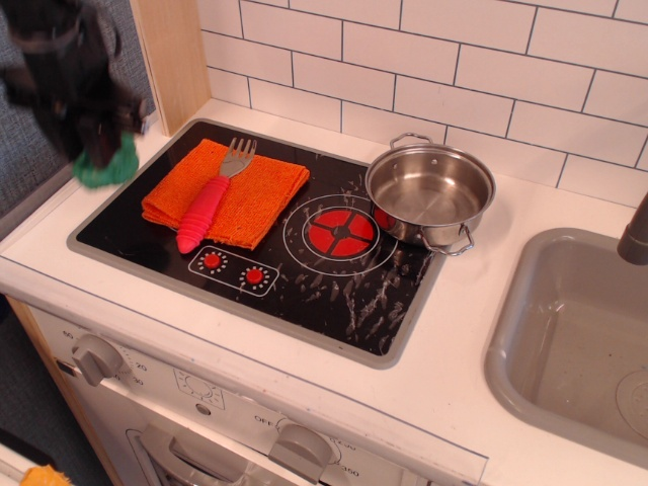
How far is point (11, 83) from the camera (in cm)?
40.5
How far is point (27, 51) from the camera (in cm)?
35.7
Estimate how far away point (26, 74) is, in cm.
40.8
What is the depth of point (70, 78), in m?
0.380
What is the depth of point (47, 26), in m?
0.354
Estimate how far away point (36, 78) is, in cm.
38.7
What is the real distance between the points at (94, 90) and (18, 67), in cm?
6.1
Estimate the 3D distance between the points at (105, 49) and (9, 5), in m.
0.072
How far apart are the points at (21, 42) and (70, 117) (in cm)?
7.1
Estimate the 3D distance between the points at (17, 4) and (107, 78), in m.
0.073
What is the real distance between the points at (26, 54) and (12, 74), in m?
0.045
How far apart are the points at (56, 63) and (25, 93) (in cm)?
6.9
